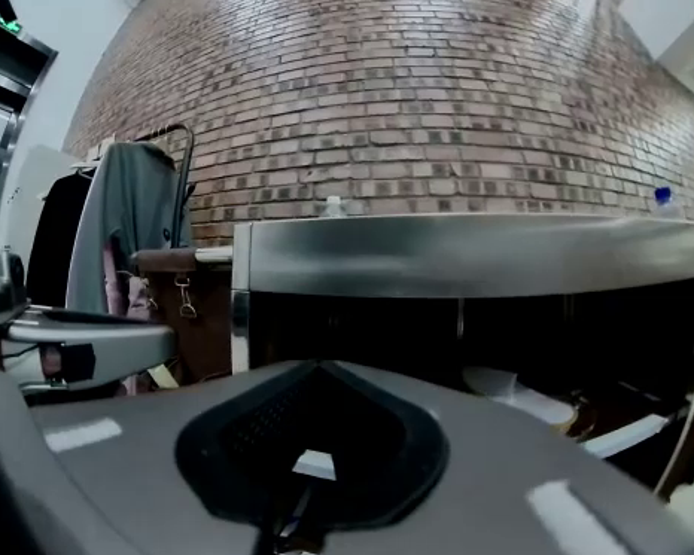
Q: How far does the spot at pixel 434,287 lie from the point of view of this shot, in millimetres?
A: Approx. 202 millimetres
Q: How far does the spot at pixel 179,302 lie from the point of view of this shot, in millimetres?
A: Approx. 294 millimetres
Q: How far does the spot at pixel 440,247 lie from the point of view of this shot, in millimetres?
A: Approx. 200 millimetres
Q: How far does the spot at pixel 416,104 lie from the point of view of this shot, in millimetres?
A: Approx. 645 millimetres
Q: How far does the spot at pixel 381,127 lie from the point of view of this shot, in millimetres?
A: Approx. 663 millimetres
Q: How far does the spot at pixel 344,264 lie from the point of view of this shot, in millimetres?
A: Approx. 217 millimetres
